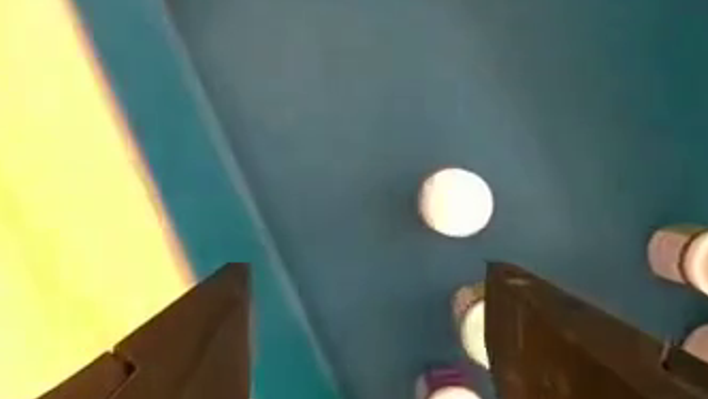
**Question:** Not the length, the width: how wide is the white cap @ (457, 197), in cm?
**Answer:** 2.0 centimetres

